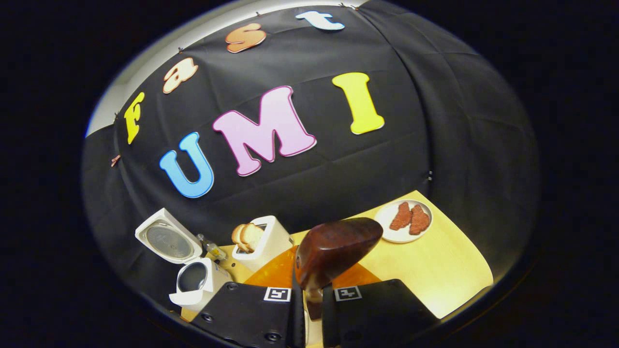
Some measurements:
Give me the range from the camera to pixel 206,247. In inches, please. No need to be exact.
~20 inches

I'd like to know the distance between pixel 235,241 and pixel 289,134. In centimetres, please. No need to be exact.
~47 centimetres

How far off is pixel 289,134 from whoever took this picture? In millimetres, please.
~572 millimetres

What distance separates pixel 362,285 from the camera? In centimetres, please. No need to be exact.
~6 centimetres

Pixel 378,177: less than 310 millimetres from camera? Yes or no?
no

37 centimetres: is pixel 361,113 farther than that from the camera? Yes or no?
yes

